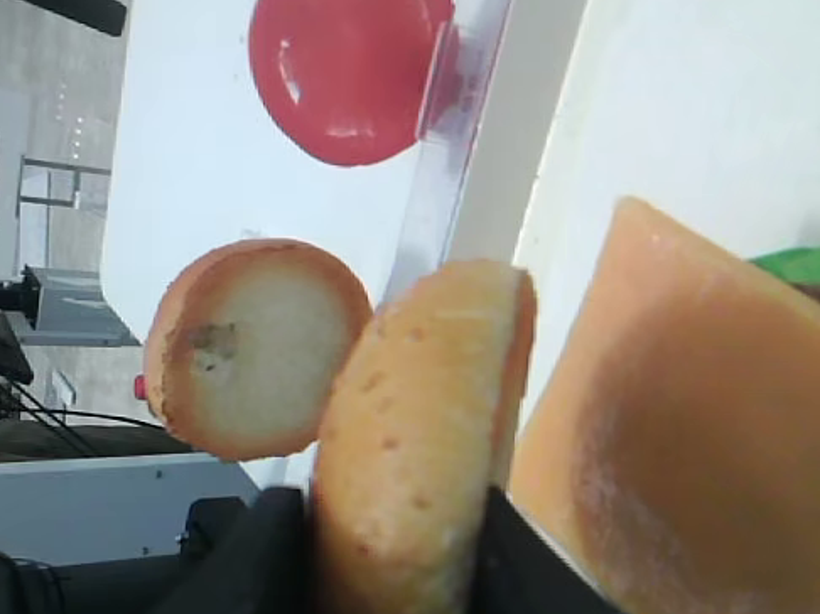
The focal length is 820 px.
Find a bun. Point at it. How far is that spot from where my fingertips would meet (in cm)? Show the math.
Where the fingertips would meet: pixel (379, 538), depth ~ 12.2 cm
Bun: pixel (260, 321), depth ~ 31.6 cm
Ahead = object depth - fingertip depth = 31.6 - 12.2 = 19.4 cm
Right of the fingertips ~ -4.7 cm
Down from the fingertips ~ -4.4 cm
Total distance = sqrt(ahead**2 + right**2 + down**2) = sqrt(19.4**2 + (-4.7)**2 + (-4.4)**2) = 20.4 cm
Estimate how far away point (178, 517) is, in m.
0.947
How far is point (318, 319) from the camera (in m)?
0.328
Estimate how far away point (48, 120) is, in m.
3.548
